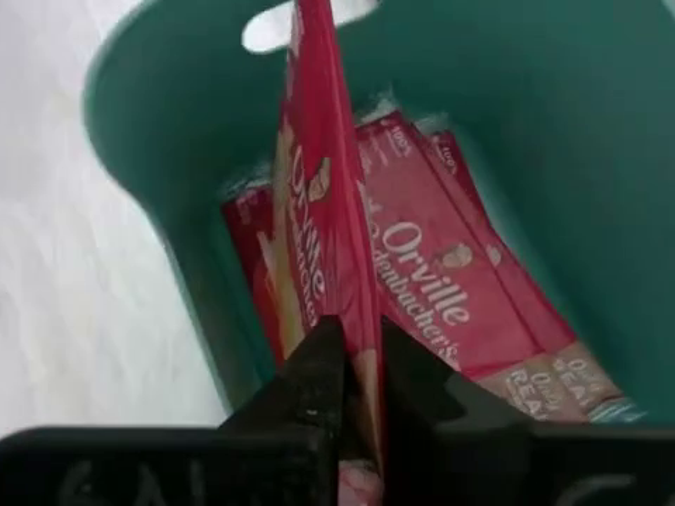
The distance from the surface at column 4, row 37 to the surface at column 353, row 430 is 32.4 cm.
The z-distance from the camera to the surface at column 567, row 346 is 20.7 cm.
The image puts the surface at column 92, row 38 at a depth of 27.0 cm.
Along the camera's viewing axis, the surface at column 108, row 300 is 23.3 cm out.
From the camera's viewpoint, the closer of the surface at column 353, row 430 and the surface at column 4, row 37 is the surface at column 353, row 430.
